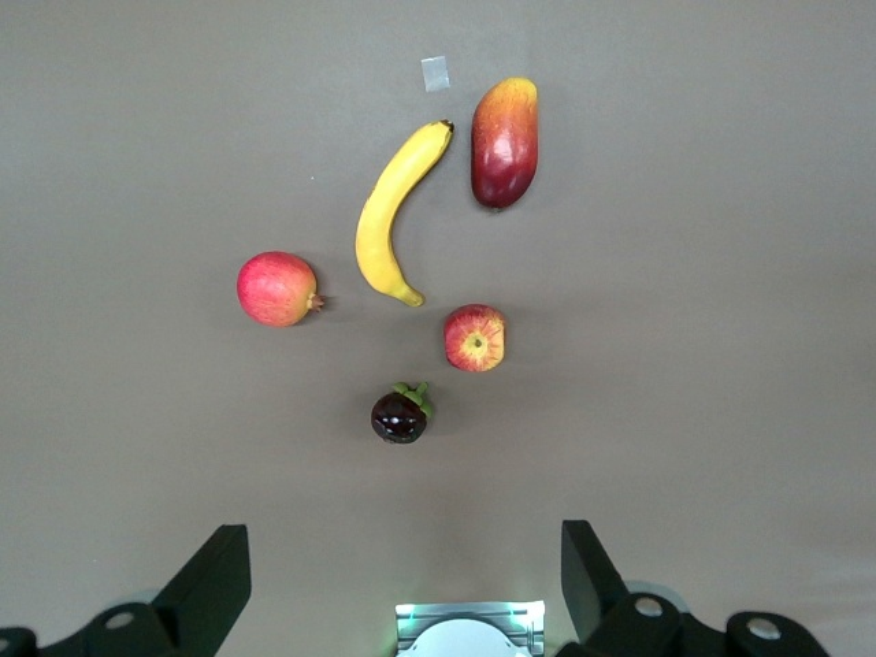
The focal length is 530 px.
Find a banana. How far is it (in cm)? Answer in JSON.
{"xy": [427, 144], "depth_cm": 50.7}
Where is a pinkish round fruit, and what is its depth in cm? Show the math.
Pixel: (275, 281)
Edge pixels: (239, 301), (313, 276)
Size in pixels = √((313 − 239)² + (301 − 276)²) = 78 px
Physical size ≈ 7.6 cm
Distance from the camera = focal length × physical size / size in pixels = 530 × 7.6 / 78 = 51.6 cm
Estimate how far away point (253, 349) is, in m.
0.606
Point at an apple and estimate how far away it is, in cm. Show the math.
Pixel: (475, 325)
Edge pixels: (474, 304), (474, 371)
Size in pixels = 371 − 304 = 67 px
Physical size ≈ 6.9 cm
Distance from the camera = focal length × physical size / size in pixels = 530 × 6.9 / 67 = 54.6 cm
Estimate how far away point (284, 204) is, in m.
0.559
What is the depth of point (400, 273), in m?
0.561
